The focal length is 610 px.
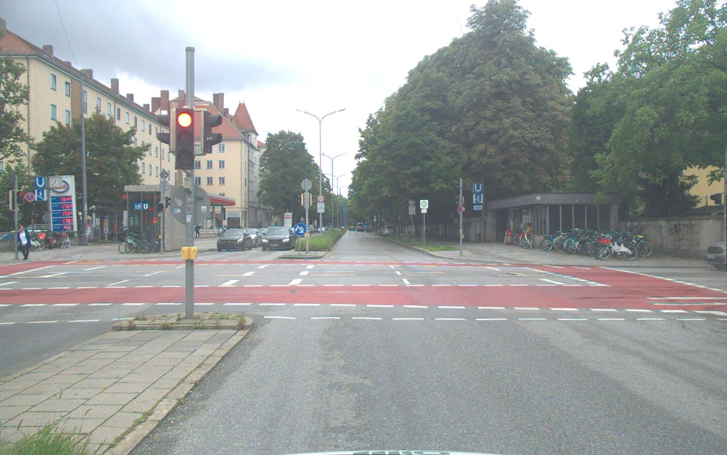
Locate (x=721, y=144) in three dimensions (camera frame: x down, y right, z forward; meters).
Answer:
(-3.39, 15.76, 27.39)

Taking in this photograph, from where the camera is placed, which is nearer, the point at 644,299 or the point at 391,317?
the point at 391,317

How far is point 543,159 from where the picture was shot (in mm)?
46927

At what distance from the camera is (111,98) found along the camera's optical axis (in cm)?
7385

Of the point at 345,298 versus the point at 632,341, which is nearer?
the point at 632,341

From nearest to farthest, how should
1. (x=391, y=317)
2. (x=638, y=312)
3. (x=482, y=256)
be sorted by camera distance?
(x=391, y=317), (x=638, y=312), (x=482, y=256)

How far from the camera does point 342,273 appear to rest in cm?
1940

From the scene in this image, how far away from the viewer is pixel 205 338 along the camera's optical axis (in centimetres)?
807

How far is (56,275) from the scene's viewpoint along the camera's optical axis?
1971 centimetres

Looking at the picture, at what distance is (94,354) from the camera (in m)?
6.93

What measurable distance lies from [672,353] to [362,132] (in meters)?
66.8

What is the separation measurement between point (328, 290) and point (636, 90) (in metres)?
19.2

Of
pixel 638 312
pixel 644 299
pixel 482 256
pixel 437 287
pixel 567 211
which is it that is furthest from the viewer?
pixel 567 211

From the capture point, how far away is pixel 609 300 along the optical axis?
492 inches

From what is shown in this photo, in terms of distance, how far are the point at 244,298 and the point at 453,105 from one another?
130 ft

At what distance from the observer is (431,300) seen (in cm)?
1259

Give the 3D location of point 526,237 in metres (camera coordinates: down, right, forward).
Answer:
(0.77, 9.33, 36.19)

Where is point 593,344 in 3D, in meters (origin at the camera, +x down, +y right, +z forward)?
(1.51, 2.96, 8.07)

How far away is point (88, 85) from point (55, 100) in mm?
7796

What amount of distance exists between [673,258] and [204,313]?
23.4 meters

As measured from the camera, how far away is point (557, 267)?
2272cm

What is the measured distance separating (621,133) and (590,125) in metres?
9.81

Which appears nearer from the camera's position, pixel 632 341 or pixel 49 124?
pixel 632 341
